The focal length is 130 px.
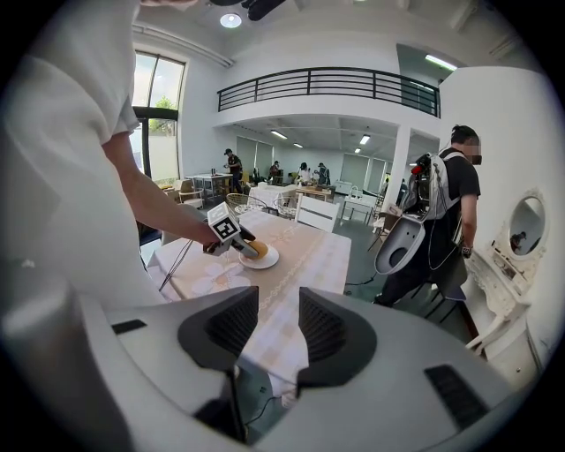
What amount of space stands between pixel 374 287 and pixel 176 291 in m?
1.748

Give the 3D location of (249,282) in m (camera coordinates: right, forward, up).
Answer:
(-0.104, 0.389, -0.182)

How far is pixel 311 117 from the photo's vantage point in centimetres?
287.5

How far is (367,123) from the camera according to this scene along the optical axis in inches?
100.17

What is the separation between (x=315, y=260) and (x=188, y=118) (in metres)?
4.830

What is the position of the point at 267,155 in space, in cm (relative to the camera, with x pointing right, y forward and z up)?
(-70.1, 586.2, 321.1)

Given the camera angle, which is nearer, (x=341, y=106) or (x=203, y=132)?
(x=341, y=106)

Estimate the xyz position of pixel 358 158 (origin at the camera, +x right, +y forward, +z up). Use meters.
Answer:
(3.066, 4.670, 2.657)

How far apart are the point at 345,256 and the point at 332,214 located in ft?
1.637

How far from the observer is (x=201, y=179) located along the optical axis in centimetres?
299.5

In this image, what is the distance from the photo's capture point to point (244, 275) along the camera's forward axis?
413 mm

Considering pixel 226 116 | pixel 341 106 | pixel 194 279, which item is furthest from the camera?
pixel 226 116

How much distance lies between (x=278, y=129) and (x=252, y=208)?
13.357 ft

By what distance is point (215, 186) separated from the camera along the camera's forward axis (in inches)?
127.73

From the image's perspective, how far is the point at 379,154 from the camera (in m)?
4.405

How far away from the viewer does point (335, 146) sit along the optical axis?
472.8cm

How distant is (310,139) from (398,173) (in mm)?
3815

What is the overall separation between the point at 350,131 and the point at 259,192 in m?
3.499

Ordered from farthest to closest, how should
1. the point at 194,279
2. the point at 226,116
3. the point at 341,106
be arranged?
the point at 226,116 → the point at 341,106 → the point at 194,279

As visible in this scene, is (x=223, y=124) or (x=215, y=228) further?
(x=223, y=124)

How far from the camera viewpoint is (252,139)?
5224mm

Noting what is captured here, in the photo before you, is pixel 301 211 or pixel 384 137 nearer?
pixel 301 211

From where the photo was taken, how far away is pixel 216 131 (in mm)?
3723
